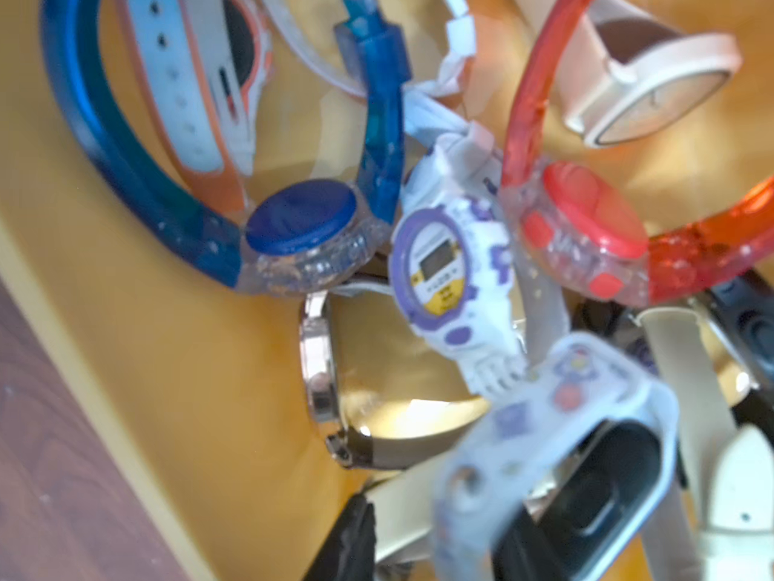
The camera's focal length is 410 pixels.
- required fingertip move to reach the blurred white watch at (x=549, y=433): Right: 1.9 centimeters; up: 3.2 centimeters; back: 1.1 centimeters.
